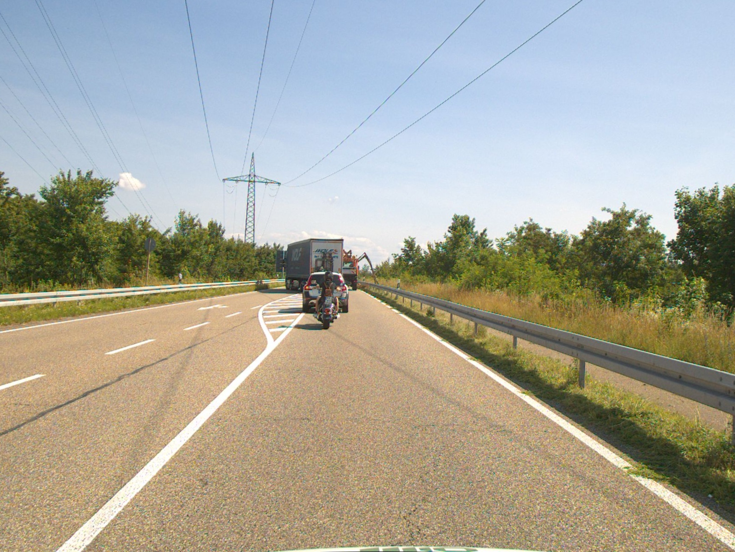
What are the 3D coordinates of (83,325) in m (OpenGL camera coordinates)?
(-7.72, -1.28, -20.31)

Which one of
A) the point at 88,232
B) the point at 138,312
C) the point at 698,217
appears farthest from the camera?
the point at 88,232

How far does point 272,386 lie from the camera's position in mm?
9980

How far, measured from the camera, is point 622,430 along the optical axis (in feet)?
23.9

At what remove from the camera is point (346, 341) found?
55.7 ft

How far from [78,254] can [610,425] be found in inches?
1316

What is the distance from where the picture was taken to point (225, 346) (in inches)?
604

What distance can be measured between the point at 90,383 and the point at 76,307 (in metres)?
15.2

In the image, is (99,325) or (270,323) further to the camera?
(270,323)

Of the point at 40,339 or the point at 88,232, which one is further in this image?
the point at 88,232

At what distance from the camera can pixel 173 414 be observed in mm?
7971

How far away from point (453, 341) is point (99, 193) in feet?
85.8

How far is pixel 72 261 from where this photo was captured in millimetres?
36617

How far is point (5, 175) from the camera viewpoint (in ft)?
107

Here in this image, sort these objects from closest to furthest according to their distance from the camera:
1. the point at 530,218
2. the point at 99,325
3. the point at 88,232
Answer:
the point at 99,325 → the point at 88,232 → the point at 530,218

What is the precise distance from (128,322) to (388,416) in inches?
612

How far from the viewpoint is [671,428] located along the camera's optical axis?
23.2 feet

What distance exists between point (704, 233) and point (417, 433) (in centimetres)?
2845

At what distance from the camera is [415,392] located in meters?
9.70

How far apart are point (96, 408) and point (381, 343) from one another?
8856 millimetres

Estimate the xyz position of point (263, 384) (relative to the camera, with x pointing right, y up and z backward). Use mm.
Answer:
(-1418, -1411, -10154)

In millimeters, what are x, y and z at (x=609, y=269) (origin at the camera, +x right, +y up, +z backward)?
(13475, 358, -40999)

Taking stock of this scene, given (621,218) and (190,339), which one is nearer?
(190,339)
